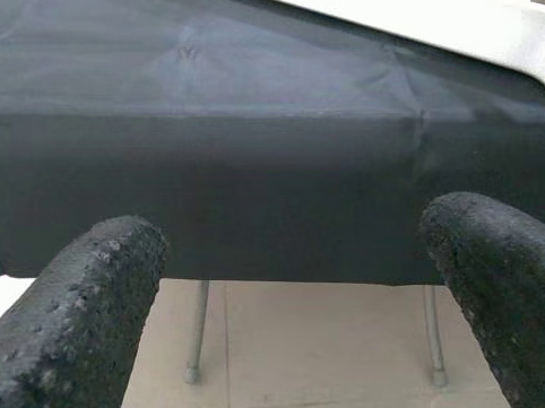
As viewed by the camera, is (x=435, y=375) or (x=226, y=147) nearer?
(x=226, y=147)

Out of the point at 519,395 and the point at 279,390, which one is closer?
the point at 519,395

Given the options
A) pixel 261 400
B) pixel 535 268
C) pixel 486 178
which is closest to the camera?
pixel 535 268

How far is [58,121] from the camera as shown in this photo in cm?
24.4

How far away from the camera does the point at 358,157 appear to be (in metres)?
0.240

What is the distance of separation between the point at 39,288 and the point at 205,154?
0.183 metres

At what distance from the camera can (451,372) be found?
86.4 centimetres

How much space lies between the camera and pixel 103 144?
24.8 cm

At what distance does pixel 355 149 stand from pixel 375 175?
0.061ft

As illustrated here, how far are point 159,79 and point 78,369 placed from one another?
220mm

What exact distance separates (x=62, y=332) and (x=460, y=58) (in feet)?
0.883

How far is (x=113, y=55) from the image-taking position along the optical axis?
274mm

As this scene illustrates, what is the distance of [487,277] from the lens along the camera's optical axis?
0.080 m

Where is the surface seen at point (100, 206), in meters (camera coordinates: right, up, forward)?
(-0.102, -0.001, 0.270)

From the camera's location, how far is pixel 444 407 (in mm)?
827

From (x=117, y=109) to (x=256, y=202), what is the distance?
92 millimetres

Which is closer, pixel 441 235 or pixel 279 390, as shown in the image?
pixel 441 235

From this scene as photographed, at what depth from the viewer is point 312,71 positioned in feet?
0.864

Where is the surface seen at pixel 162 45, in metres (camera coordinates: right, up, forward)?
(-0.069, 0.099, 0.283)

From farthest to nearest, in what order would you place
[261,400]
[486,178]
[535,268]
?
[261,400] > [486,178] > [535,268]

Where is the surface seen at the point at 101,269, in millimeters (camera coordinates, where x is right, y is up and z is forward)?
(-28, -10, 74)

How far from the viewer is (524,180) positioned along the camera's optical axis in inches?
9.47

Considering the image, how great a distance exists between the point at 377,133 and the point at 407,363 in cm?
74.9
